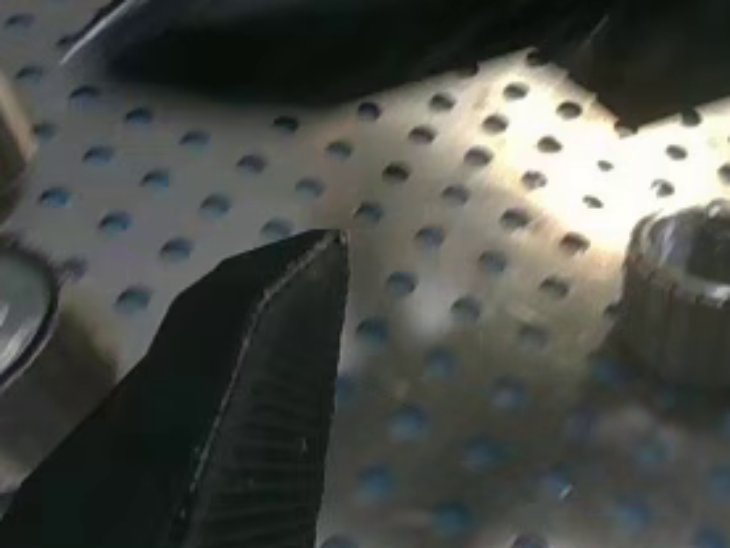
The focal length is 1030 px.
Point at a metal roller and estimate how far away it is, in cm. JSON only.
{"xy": [712, 277], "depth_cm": 20.8}
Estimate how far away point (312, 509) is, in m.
0.09
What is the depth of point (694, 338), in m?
0.20
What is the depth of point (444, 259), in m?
0.22
